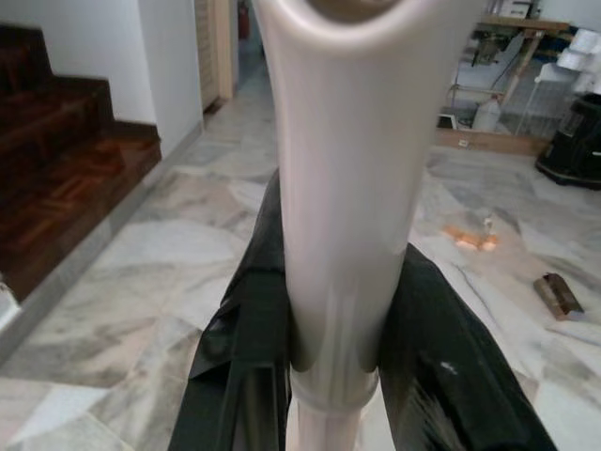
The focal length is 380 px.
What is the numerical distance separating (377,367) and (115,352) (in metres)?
1.025

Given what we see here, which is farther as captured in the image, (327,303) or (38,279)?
(38,279)

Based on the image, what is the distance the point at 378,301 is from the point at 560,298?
137.2 cm

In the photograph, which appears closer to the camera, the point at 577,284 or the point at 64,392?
the point at 64,392

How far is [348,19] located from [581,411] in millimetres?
1175

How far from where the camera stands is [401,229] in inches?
2.40

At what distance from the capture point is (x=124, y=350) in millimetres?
948

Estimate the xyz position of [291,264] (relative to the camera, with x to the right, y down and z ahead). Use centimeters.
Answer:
(-0.3, 0.7, 6.7)

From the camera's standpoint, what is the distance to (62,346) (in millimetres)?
944

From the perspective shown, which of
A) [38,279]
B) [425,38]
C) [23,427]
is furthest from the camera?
[38,279]

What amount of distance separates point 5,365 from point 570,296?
1.559 m

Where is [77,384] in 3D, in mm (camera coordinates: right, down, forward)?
(-526, 367, 873)

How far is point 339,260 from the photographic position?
0.197 feet

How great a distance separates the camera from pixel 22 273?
2.986ft

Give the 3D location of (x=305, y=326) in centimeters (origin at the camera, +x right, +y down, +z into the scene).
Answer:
(0.0, 1.9, 7.2)

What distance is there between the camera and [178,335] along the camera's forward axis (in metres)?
0.996

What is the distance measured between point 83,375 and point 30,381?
0.109 meters

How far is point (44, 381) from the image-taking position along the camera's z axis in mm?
872

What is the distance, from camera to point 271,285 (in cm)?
7.0

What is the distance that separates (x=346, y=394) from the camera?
0.289 feet

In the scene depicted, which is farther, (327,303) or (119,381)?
(119,381)

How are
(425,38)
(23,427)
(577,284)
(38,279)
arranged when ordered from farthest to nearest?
(577,284) → (38,279) → (23,427) → (425,38)

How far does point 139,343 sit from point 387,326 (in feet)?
3.397
